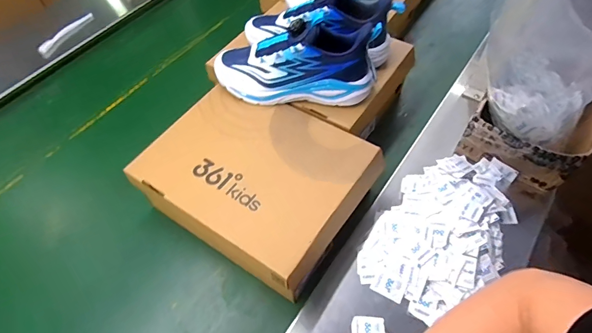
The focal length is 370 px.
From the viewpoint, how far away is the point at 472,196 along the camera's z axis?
58.6 cm

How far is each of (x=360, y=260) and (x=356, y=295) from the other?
0.169 ft

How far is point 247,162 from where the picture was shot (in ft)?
1.860

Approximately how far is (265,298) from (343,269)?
0.414 ft

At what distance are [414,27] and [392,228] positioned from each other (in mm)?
593

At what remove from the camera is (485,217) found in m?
0.571

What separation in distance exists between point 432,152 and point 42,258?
3.075ft

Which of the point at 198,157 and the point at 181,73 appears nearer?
the point at 198,157

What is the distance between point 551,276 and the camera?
0.313m

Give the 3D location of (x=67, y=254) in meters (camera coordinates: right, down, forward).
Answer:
(-0.449, 0.173, 0.720)

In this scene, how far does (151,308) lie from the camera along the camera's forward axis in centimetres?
59.4

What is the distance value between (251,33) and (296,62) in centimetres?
16.8

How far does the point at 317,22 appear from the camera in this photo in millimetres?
547

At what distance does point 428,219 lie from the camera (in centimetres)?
57.8

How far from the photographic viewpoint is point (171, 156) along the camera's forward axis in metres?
0.575

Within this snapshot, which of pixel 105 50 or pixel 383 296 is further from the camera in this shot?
pixel 105 50

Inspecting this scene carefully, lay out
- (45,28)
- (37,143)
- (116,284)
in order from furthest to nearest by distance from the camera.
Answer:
1. (45,28)
2. (37,143)
3. (116,284)

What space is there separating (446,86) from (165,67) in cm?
64.5

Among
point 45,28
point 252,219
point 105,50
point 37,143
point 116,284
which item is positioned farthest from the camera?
point 45,28

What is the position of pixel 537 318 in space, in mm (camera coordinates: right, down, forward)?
(182, 114, 284)

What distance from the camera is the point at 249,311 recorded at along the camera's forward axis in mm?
554

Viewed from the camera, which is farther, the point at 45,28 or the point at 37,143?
the point at 45,28

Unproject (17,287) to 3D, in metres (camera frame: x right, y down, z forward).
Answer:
(-0.528, 0.230, 0.693)
